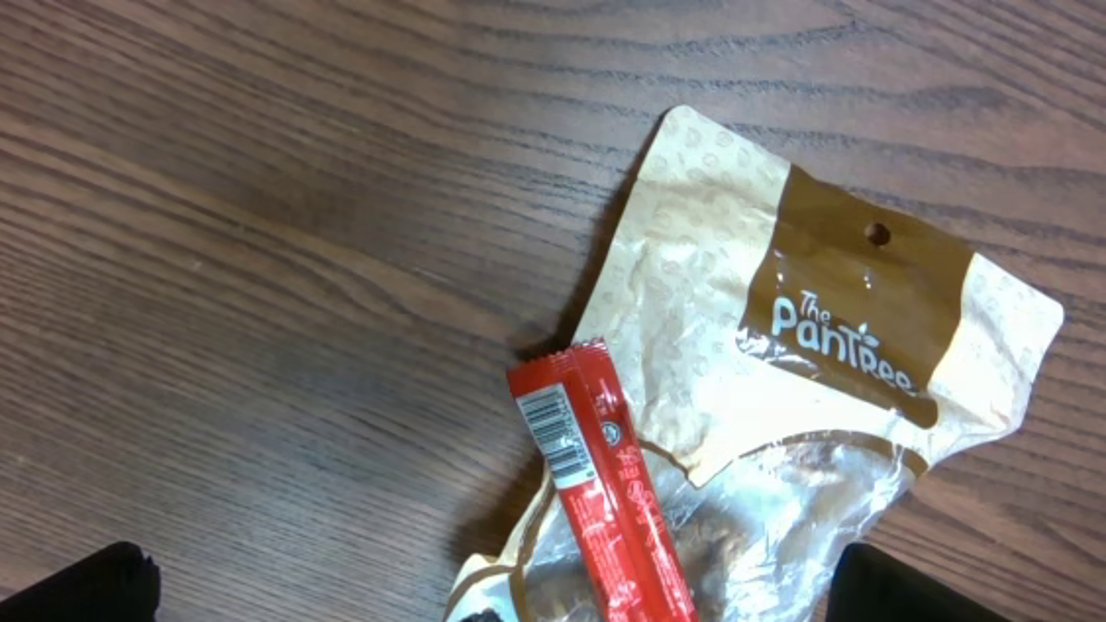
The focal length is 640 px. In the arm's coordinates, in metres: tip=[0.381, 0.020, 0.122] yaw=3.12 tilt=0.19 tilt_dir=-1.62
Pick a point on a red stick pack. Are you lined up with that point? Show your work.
Red stick pack: at (567, 391)
Where the gripper would land: (477, 356)
Error right in the picture ≈ 0.028 m
Error up in the picture ≈ -0.006 m
Picture right, in the arm's axes = (cos(yaw), sin(yaw)) = (cos(3.12), sin(3.12)) = (-1.000, 0.022)
Picture up, in the arm's axes = (-sin(yaw), cos(yaw)) = (-0.022, -1.000)
Move = error right × picture right + error up × picture up = 0.028 × (-1.000, 0.022) + (-0.006) × (-0.022, -1.000) = (-0.028, 0.007) m
New position = tip + move = (0.381, 0.020) + (-0.028, 0.007) = (0.353, 0.027) m
Distance to move = √((-0.028)² + 0.007²) = 0.029 m
Lined up (within 0.02 m)? 0.029 ≥ 0.02, so no
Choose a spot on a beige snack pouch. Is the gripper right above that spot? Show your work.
Beige snack pouch: at (828, 342)
Where the gripper would land: (477, 356)
Error right in the picture ≈ 0.106 m
Error up in the picture ≈ 0.012 m
Picture right, in the arm's axes = (cos(yaw), sin(yaw)) = (cos(3.12), sin(3.12)) = (-1.000, 0.022)
Picture up, in the arm's axes = (-sin(yaw), cos(yaw)) = (-0.022, -1.000)
Move = error right × picture right + error up × picture up = 0.106 × (-1.000, 0.022) + 0.012 × (-0.022, -1.000) = (-0.106, -0.010) m
New position = tip + move = (0.381, 0.020) + (-0.106, -0.010) = (0.275, 0.010) m
Distance to move = √((-0.106)² + (-0.010)²) = 0.106 m
Lined up (within 0.02 m)? 0.106 ≥ 0.02, so no
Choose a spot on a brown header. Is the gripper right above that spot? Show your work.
Brown header: at (855, 291)
Where the gripper would land: (477, 356)
Error right in the picture ≈ 0.115 m
Error up in the picture ≈ 0.026 m
Picture right, in the arm's axes = (cos(yaw), sin(yaw)) = (cos(3.12), sin(3.12)) = (-1.000, 0.022)
Picture up, in the arm's axes = (-sin(yaw), cos(yaw)) = (-0.022, -1.000)
Move = error right × picture right + error up × picture up = 0.115 × (-1.000, 0.022) + 0.026 × (-0.022, -1.000) = (-0.116, -0.023) m
New position = tip + move = (0.381, 0.020) + (-0.116, -0.023) = (0.265, -0.003) m
Distance to move = √((-0.116)² + (-0.023)²) = 0.118 m
Lined up (within 0.02 m)? 0.118 ≥ 0.02, so no
